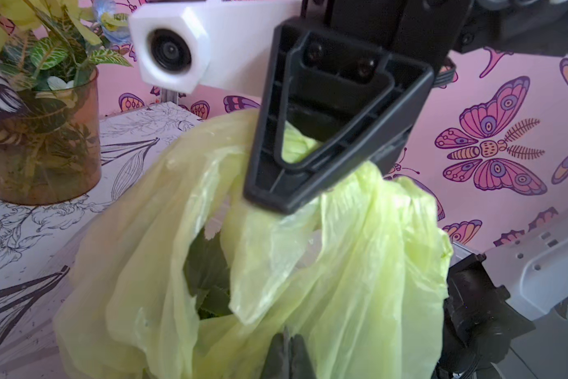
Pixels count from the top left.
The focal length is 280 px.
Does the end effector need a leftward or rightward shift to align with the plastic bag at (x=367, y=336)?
Right.
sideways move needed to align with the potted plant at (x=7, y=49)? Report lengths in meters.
Left 0.315 meters.
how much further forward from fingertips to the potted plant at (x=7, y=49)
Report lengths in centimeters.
Approximately 28.2 centimeters.
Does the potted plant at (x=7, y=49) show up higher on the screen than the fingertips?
Yes.
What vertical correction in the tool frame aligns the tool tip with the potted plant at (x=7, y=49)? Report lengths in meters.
Up 0.083 meters.
